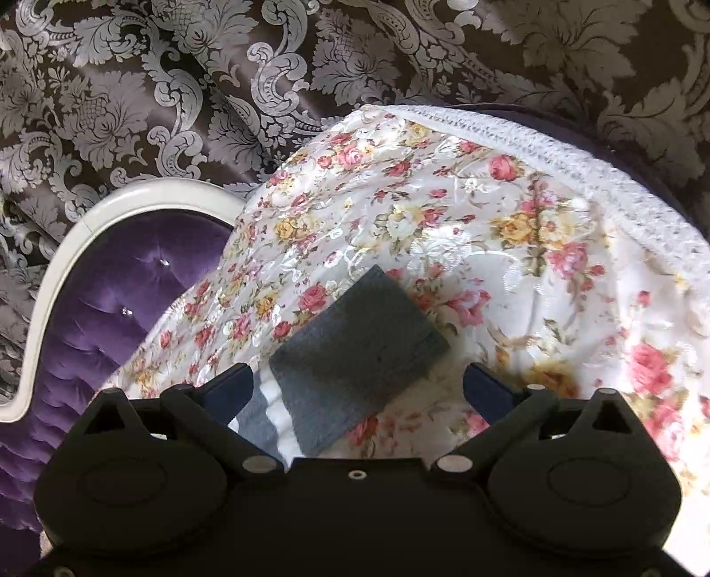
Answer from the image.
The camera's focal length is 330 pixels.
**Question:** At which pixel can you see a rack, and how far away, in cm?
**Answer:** Rack not visible.

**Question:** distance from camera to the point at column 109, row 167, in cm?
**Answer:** 34.5 centimeters.

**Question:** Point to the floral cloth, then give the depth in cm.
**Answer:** column 489, row 248, 17.8 centimeters

